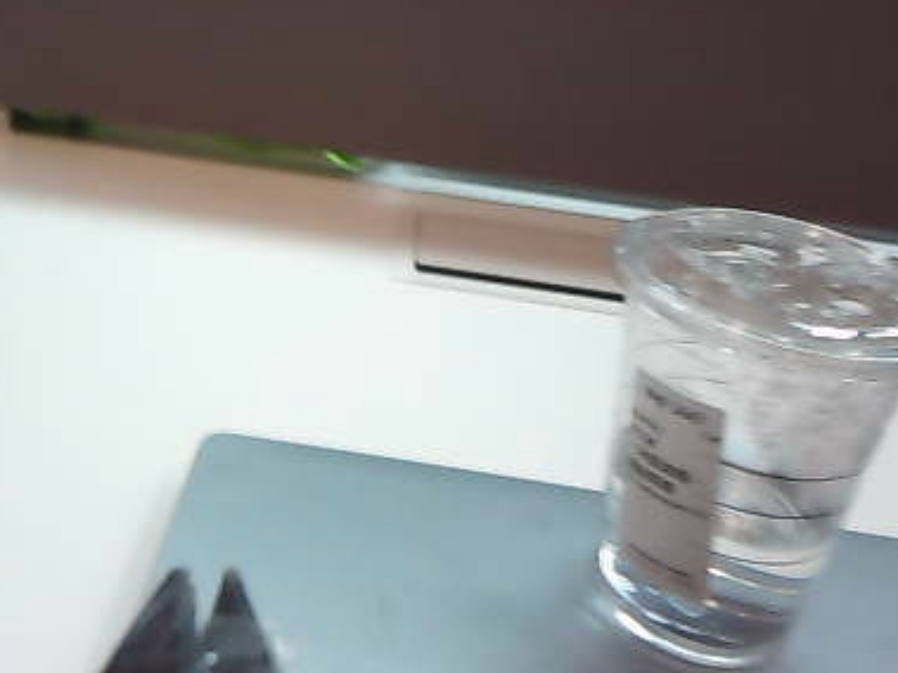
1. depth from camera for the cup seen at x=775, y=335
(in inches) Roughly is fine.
~12 inches
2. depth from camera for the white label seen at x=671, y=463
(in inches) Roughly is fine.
~13 inches
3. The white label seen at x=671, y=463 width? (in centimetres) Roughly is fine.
~3 centimetres
